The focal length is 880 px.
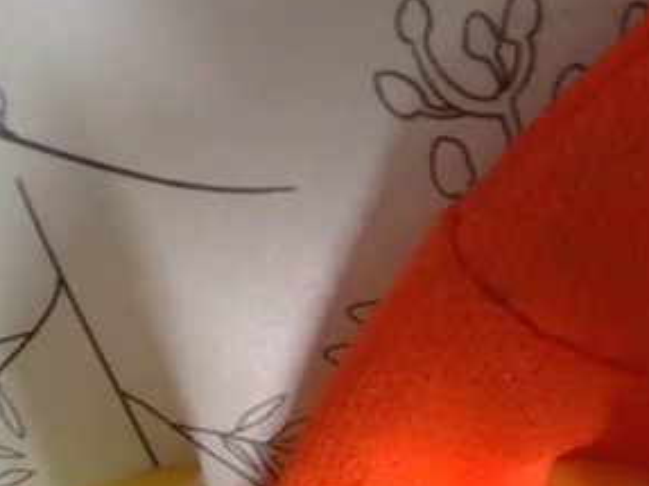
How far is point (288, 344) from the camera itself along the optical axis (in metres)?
0.082

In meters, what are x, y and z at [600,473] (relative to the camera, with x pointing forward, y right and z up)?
(0.085, 0.027, -0.022)

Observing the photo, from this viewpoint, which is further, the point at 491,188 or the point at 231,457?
the point at 231,457

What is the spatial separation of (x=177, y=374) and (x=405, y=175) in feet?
0.099

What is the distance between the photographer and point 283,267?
77mm

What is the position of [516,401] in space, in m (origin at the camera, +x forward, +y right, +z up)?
(0.082, 0.018, -0.014)

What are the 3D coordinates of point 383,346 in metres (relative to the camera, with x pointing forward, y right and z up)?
(0.081, 0.005, -0.009)

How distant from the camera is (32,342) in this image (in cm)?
8.3

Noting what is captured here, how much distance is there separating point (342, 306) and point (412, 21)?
2.7 centimetres

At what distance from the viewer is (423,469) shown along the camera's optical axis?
0.289ft

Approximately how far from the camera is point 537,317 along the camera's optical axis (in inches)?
2.99

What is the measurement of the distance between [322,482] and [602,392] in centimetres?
3.0

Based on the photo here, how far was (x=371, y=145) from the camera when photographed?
7.0cm

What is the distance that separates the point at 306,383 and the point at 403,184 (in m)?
0.024

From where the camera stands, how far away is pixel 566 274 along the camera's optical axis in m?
0.073

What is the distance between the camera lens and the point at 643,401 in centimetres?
8.1

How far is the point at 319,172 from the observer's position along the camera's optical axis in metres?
0.071

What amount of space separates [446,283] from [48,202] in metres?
0.034

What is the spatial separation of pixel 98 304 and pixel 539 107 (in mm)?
42

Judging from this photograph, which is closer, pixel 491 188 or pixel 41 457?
pixel 491 188
